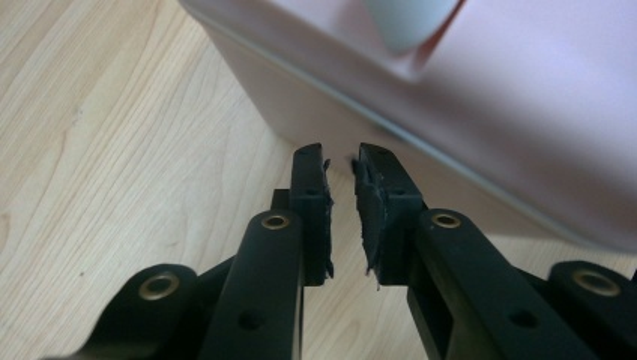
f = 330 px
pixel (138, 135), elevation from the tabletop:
0.0 centimetres
